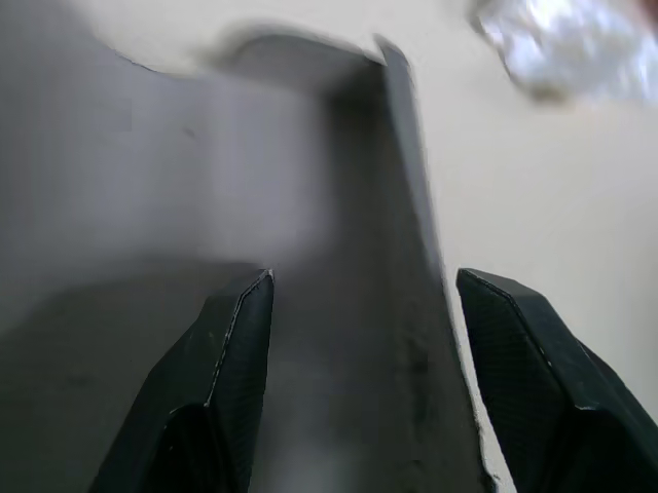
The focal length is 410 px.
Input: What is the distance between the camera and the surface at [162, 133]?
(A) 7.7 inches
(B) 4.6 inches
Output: B
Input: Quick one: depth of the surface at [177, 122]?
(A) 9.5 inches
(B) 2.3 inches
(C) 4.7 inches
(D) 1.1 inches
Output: C
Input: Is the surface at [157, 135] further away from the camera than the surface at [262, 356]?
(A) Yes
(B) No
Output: A
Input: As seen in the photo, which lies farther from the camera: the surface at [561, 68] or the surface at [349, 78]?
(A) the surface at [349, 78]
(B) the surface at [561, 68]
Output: B
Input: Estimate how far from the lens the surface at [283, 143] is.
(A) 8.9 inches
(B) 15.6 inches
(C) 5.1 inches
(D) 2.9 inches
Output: C
